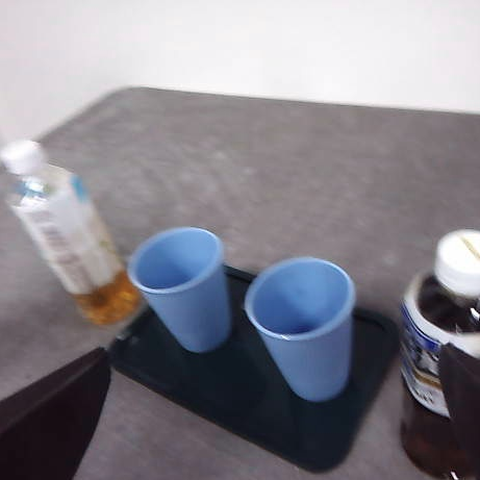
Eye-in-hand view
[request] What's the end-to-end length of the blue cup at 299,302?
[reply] 0.116 metres, roughly.
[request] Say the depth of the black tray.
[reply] That's 0.434 metres.
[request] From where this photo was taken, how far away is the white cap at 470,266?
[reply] Looks like 0.242 metres.
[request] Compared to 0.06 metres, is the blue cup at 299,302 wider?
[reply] yes
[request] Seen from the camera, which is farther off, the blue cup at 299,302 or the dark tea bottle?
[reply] That's the blue cup.
